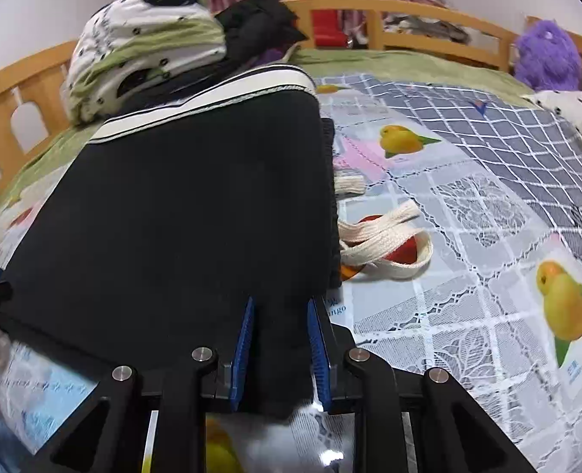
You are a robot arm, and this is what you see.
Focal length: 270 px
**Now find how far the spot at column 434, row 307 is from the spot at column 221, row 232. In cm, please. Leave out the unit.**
12.6

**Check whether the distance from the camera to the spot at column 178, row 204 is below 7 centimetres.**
No.

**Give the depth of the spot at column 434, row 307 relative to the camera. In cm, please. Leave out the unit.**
13.0

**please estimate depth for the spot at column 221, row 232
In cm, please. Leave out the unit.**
13.9

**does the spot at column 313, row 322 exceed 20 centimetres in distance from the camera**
No.

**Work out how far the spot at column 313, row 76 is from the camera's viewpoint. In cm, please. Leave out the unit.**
55.0

